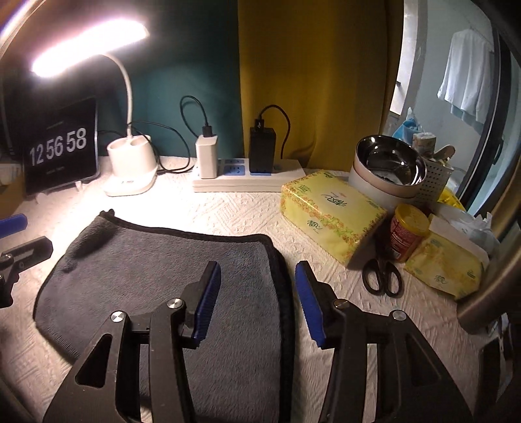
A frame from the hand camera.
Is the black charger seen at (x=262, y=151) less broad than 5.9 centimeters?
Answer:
Yes.
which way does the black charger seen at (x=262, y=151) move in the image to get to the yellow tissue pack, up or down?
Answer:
Down.
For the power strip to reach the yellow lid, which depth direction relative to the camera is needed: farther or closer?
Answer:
Closer.
